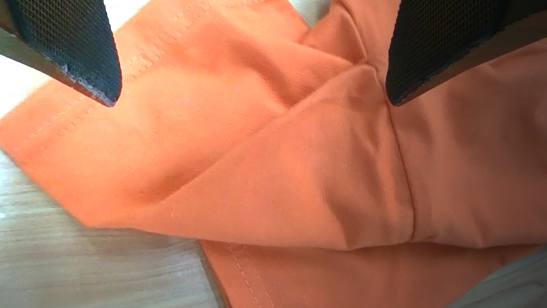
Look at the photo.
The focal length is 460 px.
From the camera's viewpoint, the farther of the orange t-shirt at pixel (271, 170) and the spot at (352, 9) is the spot at (352, 9).
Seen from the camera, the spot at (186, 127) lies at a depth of 19.2 cm.
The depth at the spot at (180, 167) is 18.7 cm.
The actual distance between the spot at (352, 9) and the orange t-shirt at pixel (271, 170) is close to 8.8 cm.
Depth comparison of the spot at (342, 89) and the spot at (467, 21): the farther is the spot at (342, 89).
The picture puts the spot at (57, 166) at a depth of 17.5 cm.
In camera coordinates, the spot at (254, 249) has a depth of 19.6 cm.
